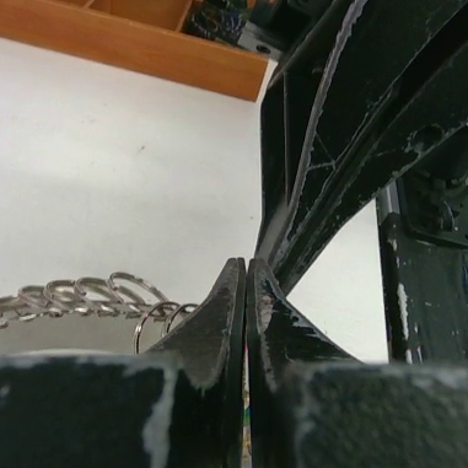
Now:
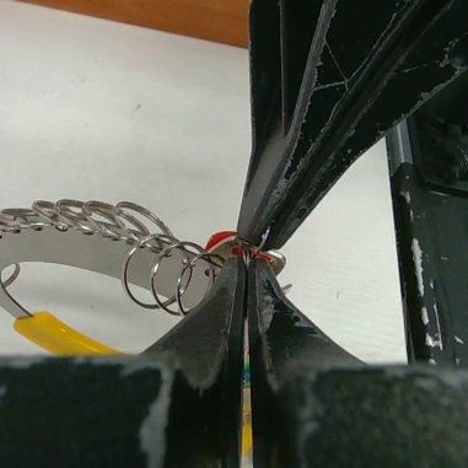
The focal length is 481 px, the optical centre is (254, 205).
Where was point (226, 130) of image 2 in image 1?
[224, 174]
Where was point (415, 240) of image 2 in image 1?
[401, 285]
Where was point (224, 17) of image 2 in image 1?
[227, 71]
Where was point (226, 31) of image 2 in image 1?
[229, 83]
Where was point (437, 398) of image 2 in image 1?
on the gripper
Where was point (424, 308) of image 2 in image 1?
[408, 351]
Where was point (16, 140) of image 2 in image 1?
[25, 173]
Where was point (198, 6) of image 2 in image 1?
[203, 60]
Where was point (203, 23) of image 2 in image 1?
[207, 75]
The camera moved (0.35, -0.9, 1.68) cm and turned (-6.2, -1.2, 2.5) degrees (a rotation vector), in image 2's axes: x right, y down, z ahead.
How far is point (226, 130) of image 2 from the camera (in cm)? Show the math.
Match in image 1: (224, 174)
Lens distortion: small
Without the rotation = (224, 174) rotated by (6.2, 1.2, -2.5) degrees = (231, 122)
Parallax in y = 122 - 130 = -8 px, too small to triangulate
Depth ≈ 37.4 cm
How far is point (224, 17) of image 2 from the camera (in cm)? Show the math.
Match in image 1: (227, 71)
Lens distortion: small
Without the rotation = (227, 71) rotated by (6.2, 1.2, -2.5) degrees = (229, 14)
Parallax in x = 229 - 224 = 5 px, too small to triangulate
Depth ≈ 42.1 cm
